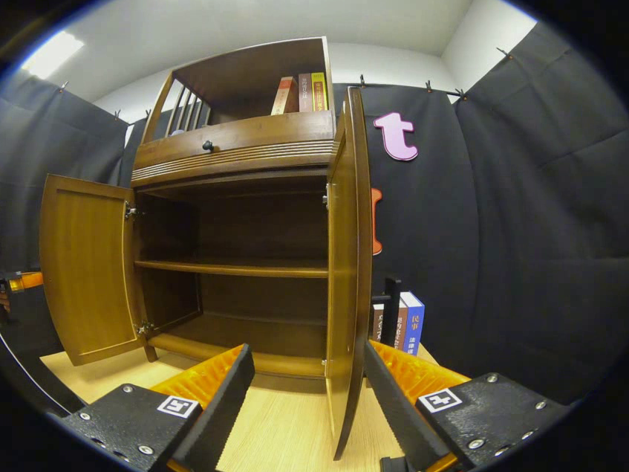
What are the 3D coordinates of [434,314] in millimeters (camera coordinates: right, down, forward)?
(471, 345, 804)

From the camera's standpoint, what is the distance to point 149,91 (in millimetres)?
1165

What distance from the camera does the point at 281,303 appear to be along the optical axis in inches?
25.75

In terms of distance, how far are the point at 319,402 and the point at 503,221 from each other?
89.8cm

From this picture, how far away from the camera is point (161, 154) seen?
1.435 ft

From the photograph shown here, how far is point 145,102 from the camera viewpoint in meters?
1.145

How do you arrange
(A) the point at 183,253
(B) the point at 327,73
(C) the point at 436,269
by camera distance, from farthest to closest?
(C) the point at 436,269 → (A) the point at 183,253 → (B) the point at 327,73

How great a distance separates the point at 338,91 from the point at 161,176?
0.892 m

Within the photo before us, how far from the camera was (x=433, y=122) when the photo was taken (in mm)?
831

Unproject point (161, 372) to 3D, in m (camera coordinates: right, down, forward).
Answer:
(-0.393, 0.411, 0.431)

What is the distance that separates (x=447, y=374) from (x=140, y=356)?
2.544 feet

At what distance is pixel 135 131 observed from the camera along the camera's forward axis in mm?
936

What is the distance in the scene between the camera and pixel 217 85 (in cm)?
61.6

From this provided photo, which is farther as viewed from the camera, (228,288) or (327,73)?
(228,288)

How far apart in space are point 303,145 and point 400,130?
0.679m

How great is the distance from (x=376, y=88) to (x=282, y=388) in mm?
1313

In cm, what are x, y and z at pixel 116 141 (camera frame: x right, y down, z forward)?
(-109.0, -60.5, 88.6)

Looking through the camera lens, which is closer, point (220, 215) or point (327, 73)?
point (327, 73)

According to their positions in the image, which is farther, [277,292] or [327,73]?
[277,292]

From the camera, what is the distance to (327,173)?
1.258ft

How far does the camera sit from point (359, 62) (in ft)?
3.053

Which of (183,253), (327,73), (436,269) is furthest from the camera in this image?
(436,269)

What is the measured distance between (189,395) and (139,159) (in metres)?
0.599
